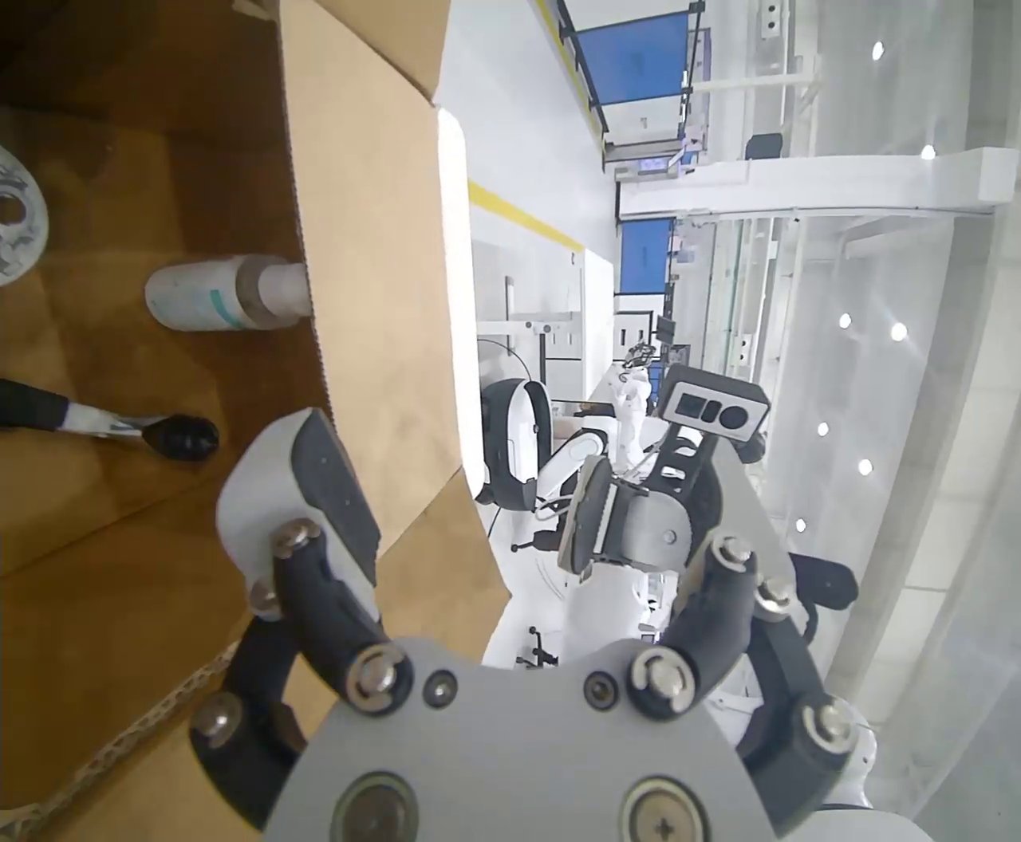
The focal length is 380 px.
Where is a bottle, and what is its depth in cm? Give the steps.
Location: (200, 300)
Endpoints: (227, 256), (229, 331)
Size in pixels = √((229 − 227)² + (331 − 256)²) = 75 px
True size ≈ 3.8 cm
Depth = focal length × true size / size in pixels = 380 × 3.8 / 75 = 19.3 cm
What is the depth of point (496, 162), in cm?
211.7
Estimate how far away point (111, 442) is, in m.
0.197
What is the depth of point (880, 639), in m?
4.642
